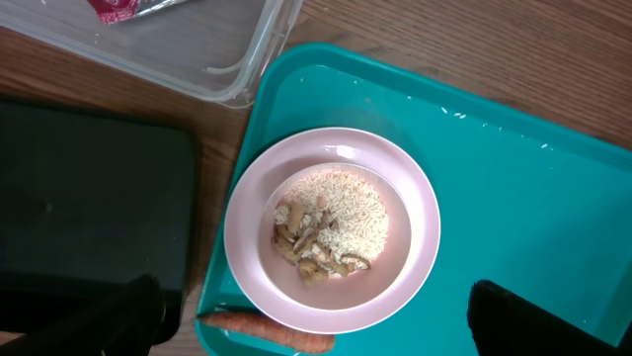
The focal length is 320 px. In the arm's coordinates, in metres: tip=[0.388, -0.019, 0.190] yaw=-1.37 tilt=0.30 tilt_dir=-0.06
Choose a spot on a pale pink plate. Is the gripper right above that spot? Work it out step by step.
Pale pink plate: pixel (319, 146)
Spot straight below the gripper: (299, 183)
Error right in the picture ≈ 0.017 m
Error up in the picture ≈ 0.031 m
Picture right, in the arm's axes = (cos(yaw), sin(yaw)) = (cos(-1.37), sin(-1.37)) = (0.199, -0.980)
Picture up, in the arm's axes = (-sin(yaw), cos(yaw)) = (0.980, 0.199)
Move = error right · picture right + error up · picture up = 0.017 · (0.199, -0.980) + 0.031 · (0.980, 0.199) = (0.034, -0.010) m
New position = tip + move = (0.388, -0.019) + (0.034, -0.010) = (0.422, -0.029) m
Length of the move = √(0.034² + (-0.010)²) = 0.035 m
Lined up (within 0.02 m)? 0.035 ≥ 0.02, so no
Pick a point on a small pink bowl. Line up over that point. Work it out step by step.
Small pink bowl: pixel (337, 295)
Spot straight below the gripper: (299, 183)
Error right in the picture ≈ 0.032 m
Error up in the picture ≈ -0.093 m
Picture right, in the arm's axes = (cos(yaw), sin(yaw)) = (cos(-1.37), sin(-1.37)) = (0.199, -0.980)
Picture up, in the arm's axes = (-sin(yaw), cos(yaw)) = (0.980, 0.199)
Move = error right · picture right + error up · picture up = 0.032 · (0.199, -0.980) + (-0.093) · (0.980, 0.199) = (-0.085, -0.050) m
New position = tip + move = (0.388, -0.019) + (-0.085, -0.050) = (0.303, -0.069) m
Length of the move = √((-0.085)² + (-0.050)²) = 0.099 m
Lined up to begin with (within 0.02 m)? 0.099 ≥ 0.02, so no
